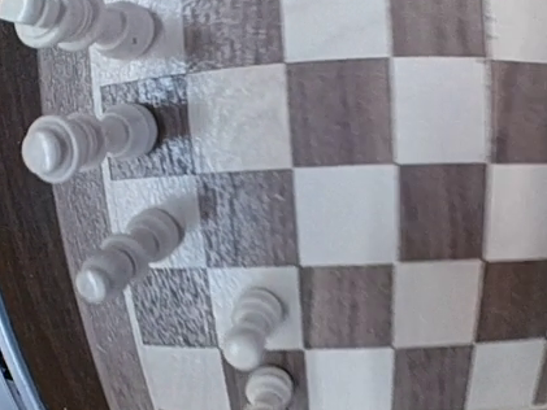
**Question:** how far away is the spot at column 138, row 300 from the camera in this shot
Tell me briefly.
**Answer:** It's 14.7 centimeters away.

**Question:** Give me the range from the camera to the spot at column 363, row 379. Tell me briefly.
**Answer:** About 14.2 centimeters from the camera.

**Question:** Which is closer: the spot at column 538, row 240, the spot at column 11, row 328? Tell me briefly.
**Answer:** That's the spot at column 538, row 240.

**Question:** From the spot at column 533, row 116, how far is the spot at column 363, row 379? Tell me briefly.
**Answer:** The distance is about 10.3 centimeters.

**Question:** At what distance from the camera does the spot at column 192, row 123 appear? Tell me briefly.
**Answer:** It's 12.9 centimeters away.

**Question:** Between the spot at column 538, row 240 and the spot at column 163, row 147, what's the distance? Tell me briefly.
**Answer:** My estimate is 12.0 centimeters.

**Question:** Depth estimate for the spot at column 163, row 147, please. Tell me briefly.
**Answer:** It's roughly 13.2 centimeters from the lens.

